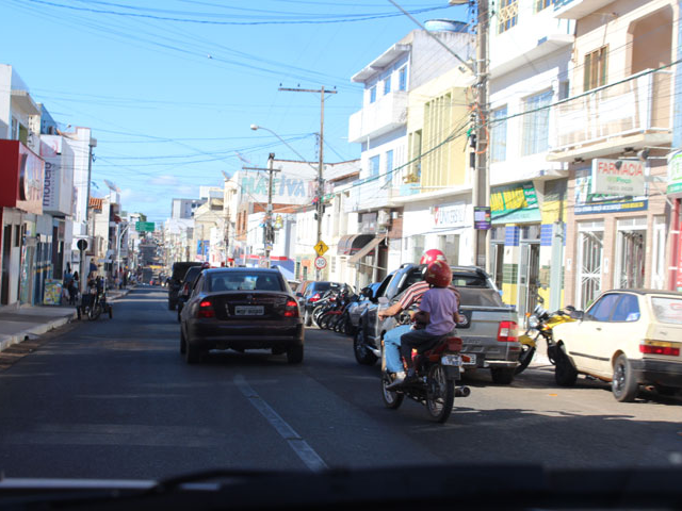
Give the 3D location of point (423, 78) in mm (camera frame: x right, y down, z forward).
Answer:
(3732, -8017, 37261)

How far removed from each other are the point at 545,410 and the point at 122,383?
5558 millimetres

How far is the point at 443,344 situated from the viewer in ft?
28.4

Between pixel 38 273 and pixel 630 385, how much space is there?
32.9 m

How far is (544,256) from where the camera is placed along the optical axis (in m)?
23.9

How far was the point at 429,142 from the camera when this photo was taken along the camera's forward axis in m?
32.8

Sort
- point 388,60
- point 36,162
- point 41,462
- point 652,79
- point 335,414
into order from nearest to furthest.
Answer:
point 41,462, point 335,414, point 652,79, point 36,162, point 388,60

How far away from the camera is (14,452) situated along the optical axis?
677cm

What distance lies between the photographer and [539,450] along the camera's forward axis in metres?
7.35

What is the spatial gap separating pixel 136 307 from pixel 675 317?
34797 millimetres

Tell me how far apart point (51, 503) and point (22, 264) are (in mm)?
33507

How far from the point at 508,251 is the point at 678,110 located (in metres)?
9.30

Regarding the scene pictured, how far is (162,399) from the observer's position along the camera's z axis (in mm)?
9759

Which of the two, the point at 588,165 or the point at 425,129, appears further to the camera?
the point at 425,129

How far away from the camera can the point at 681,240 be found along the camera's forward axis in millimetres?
17685

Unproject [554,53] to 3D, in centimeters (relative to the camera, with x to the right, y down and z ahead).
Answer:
(608, -574, 2345)

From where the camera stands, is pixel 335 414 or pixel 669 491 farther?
pixel 335 414

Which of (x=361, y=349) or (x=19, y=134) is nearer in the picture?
(x=361, y=349)

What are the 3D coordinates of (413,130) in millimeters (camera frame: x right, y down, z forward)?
(3139, -5382, 35444)

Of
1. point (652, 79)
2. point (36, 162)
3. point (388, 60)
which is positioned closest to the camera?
point (652, 79)

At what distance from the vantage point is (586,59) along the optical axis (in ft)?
71.2

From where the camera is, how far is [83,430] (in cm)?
777

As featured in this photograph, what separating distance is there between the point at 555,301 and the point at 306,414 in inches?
617
